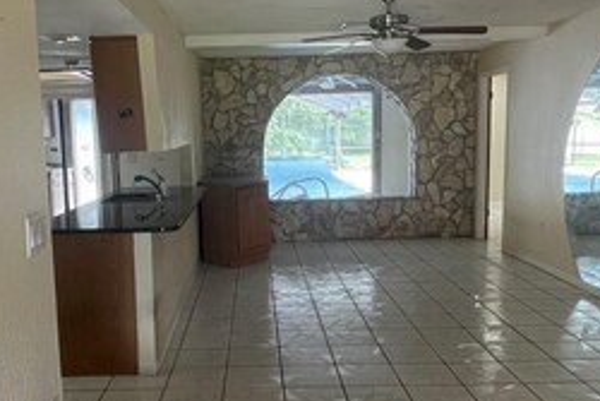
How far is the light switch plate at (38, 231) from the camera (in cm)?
176.4
